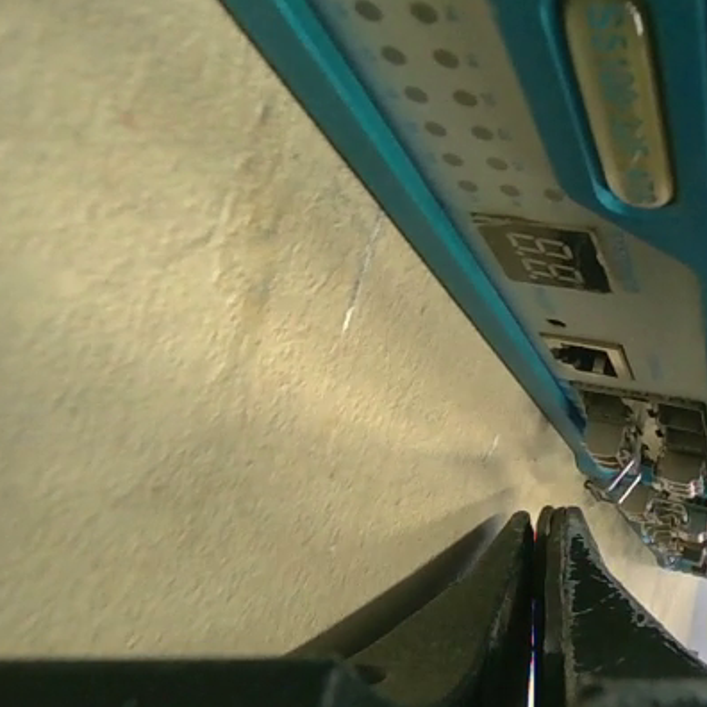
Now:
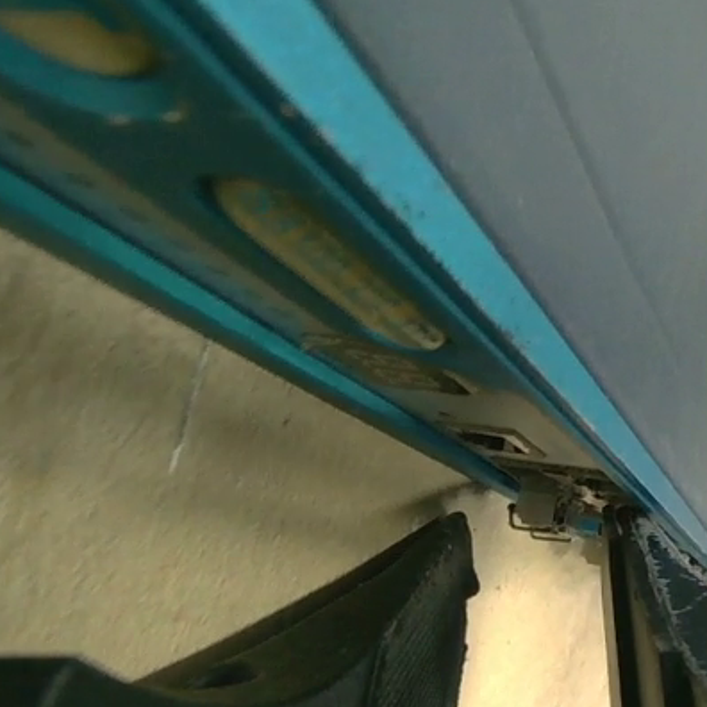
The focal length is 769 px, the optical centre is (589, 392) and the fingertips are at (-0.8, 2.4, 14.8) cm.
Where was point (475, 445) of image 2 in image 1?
[564, 364]
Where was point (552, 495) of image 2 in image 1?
[619, 428]
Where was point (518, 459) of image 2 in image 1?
[601, 384]
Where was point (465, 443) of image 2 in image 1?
[552, 362]
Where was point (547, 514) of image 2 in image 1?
[613, 447]
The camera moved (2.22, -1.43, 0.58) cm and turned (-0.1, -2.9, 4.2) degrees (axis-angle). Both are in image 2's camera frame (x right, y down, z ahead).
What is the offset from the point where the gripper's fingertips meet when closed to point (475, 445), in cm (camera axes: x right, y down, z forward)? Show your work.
In image 1: (564, 364)
Lens distortion: small
Without the rotation = (564, 364) rotated by (0.1, 2.9, -4.2) degrees = (601, 363)
Parallax in x = 601 - 475 = 126 px
Pixels from centre = 601 - 589 = 12 px
Depth = (focal length * move right - pixels from centre * move ahead) / parallax = (769 * 2.22 - 12 * 0.58) / 126 = (1707.18 - 6.96) / 126 = 1700.22 / 126 = 13.5 cm
Right of the camera = (x - centre x) * depth / focal length = (475 - 589) * 13.5 / 769 = -2.0 cm
Down from the camera = (y - centre y) * depth / focal length = (445 - 392) * 13.5 / 769 = 0.9 cm
From the fingertips = (right, down, depth) - fingertips = (-2.0, 0.9, 13.5) - (-0.8, 2.4, 14.8) = (-1.2, -1.5, -1.3) cm
Between the fingers? no
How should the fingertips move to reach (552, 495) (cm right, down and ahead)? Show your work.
In image 1: (619, 428)
Lens distortion: small
Without the rotation = (619, 428) rotated by (0.1, 2.9, -4.2) degrees = (661, 423)
Parallax in x = 661 - 552 = 109 px
Pixels from centre = 661 - 589 = 72 px
Depth = (focal length * move right - pixels from centre * move ahead) / parallax = (769 * 2.22 - 72 * 0.58) / 109 = (1707.18 - 41.76) / 109 = 1665.42 / 109 = 15.3 cm
Right of the camera = (x - centre x) * depth / focal length = (552 - 589) * 15.3 / 769 = -0.7 cm
Down from the camera = (y - centre y) * depth / focal length = (495 - 392) * 15.3 / 769 = 2.0 cm
From the fingertips = (right, down, depth) - fingertips = (-0.7, 2.0, 15.3) - (-0.8, 2.4, 14.8) = (0.1, -0.4, 0.5) cm
Between the fingers? maybe
